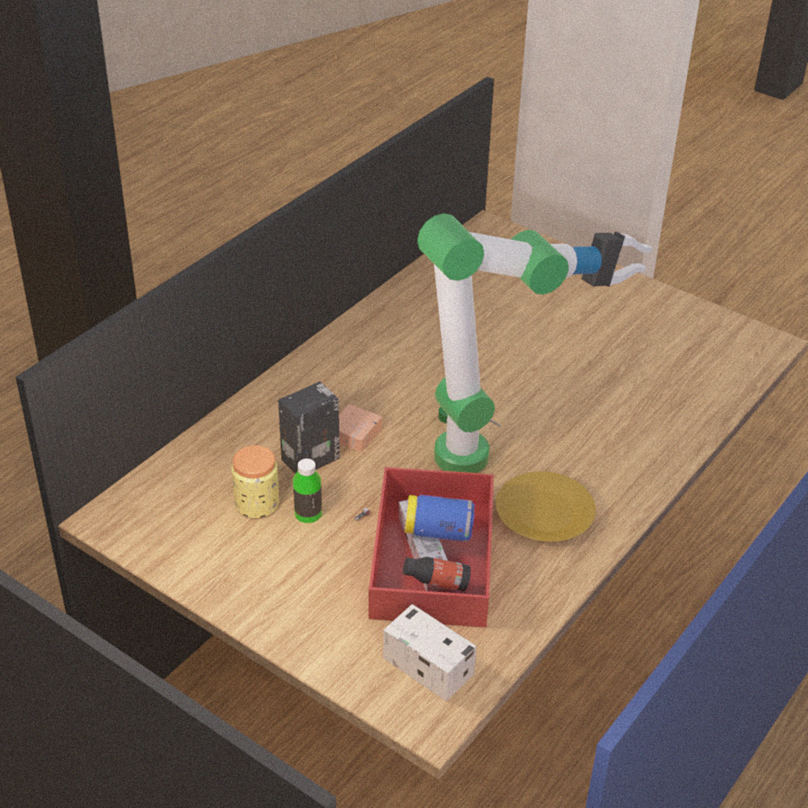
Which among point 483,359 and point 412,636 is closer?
point 412,636

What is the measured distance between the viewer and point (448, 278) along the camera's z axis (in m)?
2.28

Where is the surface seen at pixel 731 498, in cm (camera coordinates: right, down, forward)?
(83.3, 23.9, 344.1)

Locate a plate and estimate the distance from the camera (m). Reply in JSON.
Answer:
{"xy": [545, 506], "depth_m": 2.506}

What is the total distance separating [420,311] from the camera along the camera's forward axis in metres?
2.97

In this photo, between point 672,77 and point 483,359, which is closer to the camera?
point 483,359

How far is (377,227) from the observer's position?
9.616 ft

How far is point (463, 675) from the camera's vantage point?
2.17m

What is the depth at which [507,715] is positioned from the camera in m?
2.91

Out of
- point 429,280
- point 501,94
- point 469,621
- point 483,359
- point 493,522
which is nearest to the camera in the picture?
point 469,621

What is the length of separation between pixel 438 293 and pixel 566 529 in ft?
1.63

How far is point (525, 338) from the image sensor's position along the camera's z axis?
2.90 meters

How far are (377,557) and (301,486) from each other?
0.616ft

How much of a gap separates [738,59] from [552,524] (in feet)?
11.35

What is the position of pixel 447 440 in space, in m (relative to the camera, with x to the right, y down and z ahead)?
(0.082, 0.070, 2.569)

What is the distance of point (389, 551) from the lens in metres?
2.41

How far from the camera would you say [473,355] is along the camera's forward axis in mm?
2411

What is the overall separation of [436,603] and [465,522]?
0.16 metres
